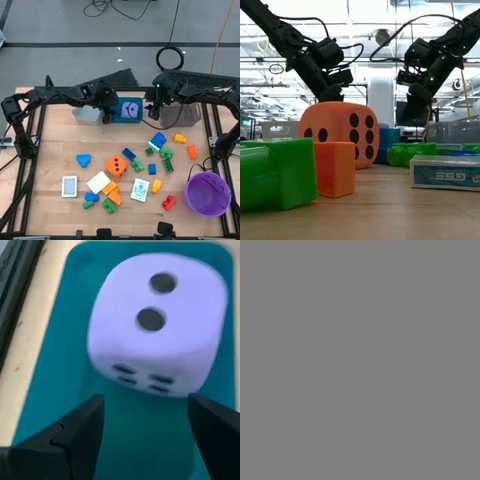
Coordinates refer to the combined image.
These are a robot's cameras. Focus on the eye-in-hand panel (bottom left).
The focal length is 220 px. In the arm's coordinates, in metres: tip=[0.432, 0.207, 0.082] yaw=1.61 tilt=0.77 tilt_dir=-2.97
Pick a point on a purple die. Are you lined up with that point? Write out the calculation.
Purple die: at (156, 325)
Going straight down, the gripper lands at: (149, 422)
Gap right in the picture ≈ 0.009 m
Gap up in the picture ≈ 0.041 m
Picture right, in the arm's axes = (cos(yaw), sin(yaw)) = (cos(1.61), sin(1.61)) = (-0.039, 0.999)
Picture up, in the arm's axes = (-sin(yaw), cos(yaw)) = (-0.999, -0.039)
Move = gap right × picture right + gap up × picture up = 0.009 × (-0.039, 0.999) + 0.041 × (-0.999, -0.039) = (-0.041, 0.007) m
New position = tip + move = (0.432, 0.207) + (-0.041, 0.007) = (0.391, 0.214) m
Distance to move = √((-0.041)² + 0.007²) = 0.042 m
Lined up (within 0.02 m)? 0.042 ≥ 0.02, so no
